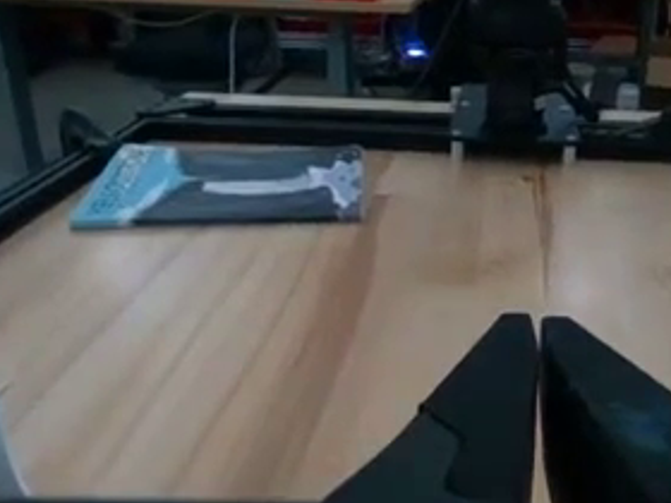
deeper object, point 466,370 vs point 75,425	point 75,425
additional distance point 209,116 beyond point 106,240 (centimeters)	26.7
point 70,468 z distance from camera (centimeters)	37.7
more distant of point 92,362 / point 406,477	point 92,362
